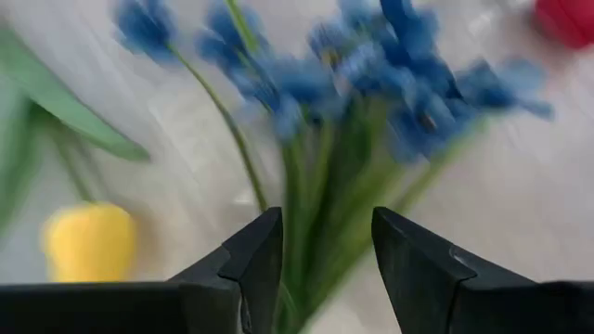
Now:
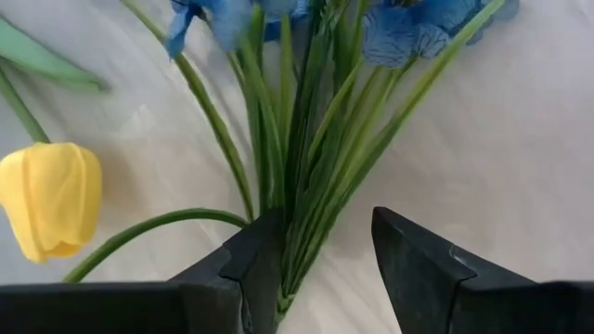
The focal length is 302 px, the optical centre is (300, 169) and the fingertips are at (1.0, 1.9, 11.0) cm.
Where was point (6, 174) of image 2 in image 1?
[62, 230]
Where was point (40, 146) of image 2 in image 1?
[87, 205]
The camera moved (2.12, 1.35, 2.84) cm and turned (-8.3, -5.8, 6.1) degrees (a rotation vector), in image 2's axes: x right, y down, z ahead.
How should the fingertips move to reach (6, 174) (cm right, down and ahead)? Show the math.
Same point in image 1: (62, 230)
Lens distortion: small
With the camera's turn undone = (62, 230) rotated by (8.3, 5.8, -6.1) degrees = (117, 204)
Disparity in x = 117 - 6 = 111 px
Pixels from centre = 117 - 300 = -183 px
Depth = (focal length · move right - pixels from centre · move ahead) / disparity = (302 · 2.12 - (-183) · 2.84) / 111 = (640.24 - (-519.72)) / 111 = 1159.96 / 111 = 10.5 cm
Right of the camera = (x - centre x) · depth / focal length = (6 - 300) · 10.5 / 302 = -10.2 cm
Down from the camera = (y - centre y) · depth / focal length = (174 - 169) · 10.5 / 302 = 0.2 cm
From the fingertips = (right, down, depth) - fingertips = (-10.2, 0.2, 10.5) - (1.0, 1.9, 11.0) = (-11.2, -1.7, -0.5) cm
Would the fingertips close on that exact spot? no
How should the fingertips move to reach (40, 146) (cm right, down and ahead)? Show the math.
Same point in image 1: (87, 205)
Lens distortion: small
With the camera's turn undone = (87, 205) rotated by (8.3, 5.8, -6.1) degrees = (134, 180)
Disparity in x = 134 - 40 = 94 px
Pixels from centre = 134 - 300 = -166 px
Depth = (focal length · move right - pixels from centre · move ahead) / disparity = (302 · 2.12 - (-166) · 2.84) / 94 = (640.24 - (-471.44)) / 94 = 1111.68 / 94 = 11.8 cm
Right of the camera = (x - centre x) · depth / focal length = (40 - 300) · 11.8 / 302 = -10.2 cm
Down from the camera = (y - centre y) · depth / focal length = (146 - 169) · 11.8 / 302 = -0.9 cm
From the fingertips = (right, down, depth) - fingertips = (-10.2, -0.9, 11.8) - (1.0, 1.9, 11.0) = (-11.2, -2.8, 0.8) cm
Would the fingertips close on that exact spot? no
